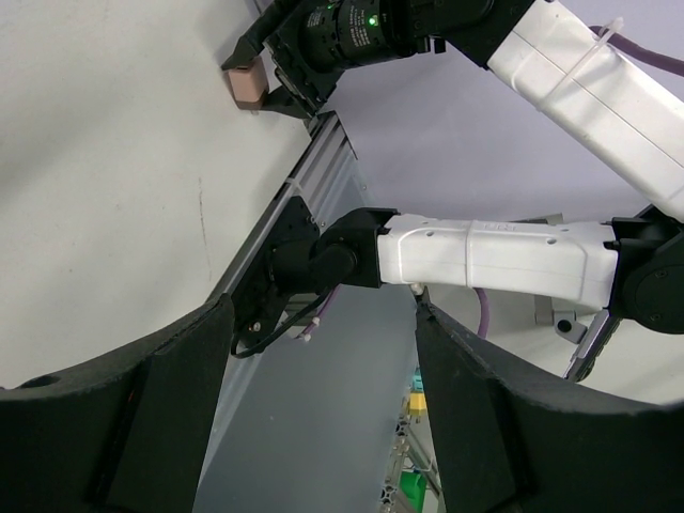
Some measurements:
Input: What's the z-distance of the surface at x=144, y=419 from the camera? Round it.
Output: around 0.08 metres
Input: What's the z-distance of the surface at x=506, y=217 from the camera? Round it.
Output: around 0.72 metres
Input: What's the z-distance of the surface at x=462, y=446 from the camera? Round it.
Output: around 0.09 metres
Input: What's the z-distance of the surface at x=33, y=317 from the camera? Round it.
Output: around 0.27 metres
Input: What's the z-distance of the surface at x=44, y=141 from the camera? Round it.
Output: around 0.29 metres
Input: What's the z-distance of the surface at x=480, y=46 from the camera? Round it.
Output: around 0.29 metres
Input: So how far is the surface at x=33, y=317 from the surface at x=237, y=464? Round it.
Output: around 0.25 metres
